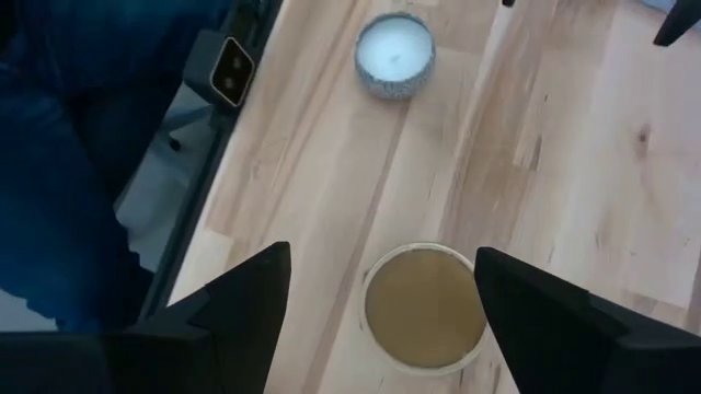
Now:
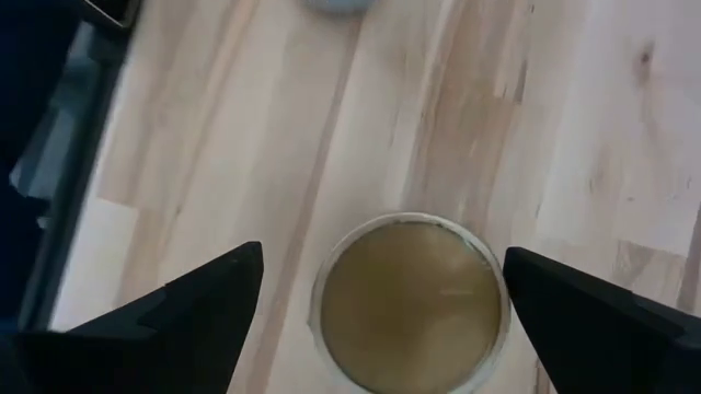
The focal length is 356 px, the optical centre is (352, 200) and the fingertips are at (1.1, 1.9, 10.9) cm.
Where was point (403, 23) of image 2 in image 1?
[441, 108]
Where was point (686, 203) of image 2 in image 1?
[684, 260]
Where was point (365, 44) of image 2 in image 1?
[410, 123]
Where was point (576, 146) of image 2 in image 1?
[584, 207]
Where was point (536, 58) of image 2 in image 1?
[549, 136]
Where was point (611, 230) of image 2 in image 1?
[617, 280]
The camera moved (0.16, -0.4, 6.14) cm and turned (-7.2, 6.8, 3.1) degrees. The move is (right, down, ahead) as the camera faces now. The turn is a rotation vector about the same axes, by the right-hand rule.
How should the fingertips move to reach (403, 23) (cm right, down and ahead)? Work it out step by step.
Match in image 1: (441, 108)
Lens distortion: small
With the camera's turn undone = (441, 108) rotated by (7.2, -6.8, -3.1) degrees = (394, 57)
Shift in y = 57 - 23 = 34 px
Pixels from centre = 57 - 200 = -143 px
Depth = (focal length × move down - pixels from centre × move ahead) / shift = (356 × (-0.4) - (-143) × 6.14) / 34 = (-142.4 - (-878.02)) / 34 = 735.62 / 34 = 21.6 cm
Right of the camera ≈ 3.1 cm
Down from the camera ≈ -10.9 cm
Offset = (right, down, depth) - fingertips = (3.1, -10.9, 21.6) - (1.1, 1.9, 10.9) = (2.0, -12.8, 10.7) cm
Is that point where the fingertips would close? no
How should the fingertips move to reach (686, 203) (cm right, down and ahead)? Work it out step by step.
Match in image 1: (684, 260)
Lens distortion: small
With the camera's turn undone = (684, 260) rotated by (7.2, -6.8, -3.1) degrees = (611, 196)
Shift in x = 611 - 686 = -75 px
Pixels from centre = 611 - 352 = 259 px
Depth = (focal length × move right - pixels from centre × move ahead) / shift = (356 × 0.16 - 259 × 6.14) / (-75) = (56.96 - 1590.26) / (-75) = -1533.3 / (-75) = 20.4 cm
Right of the camera ≈ 19.4 cm
Down from the camera ≈ 0.1 cm
Offset = (right, down, depth) - fingertips = (19.4, 0.1, 20.4) - (1.1, 1.9, 10.9) = (18.3, -1.8, 9.5) cm
Is that point where the fingertips would close? no
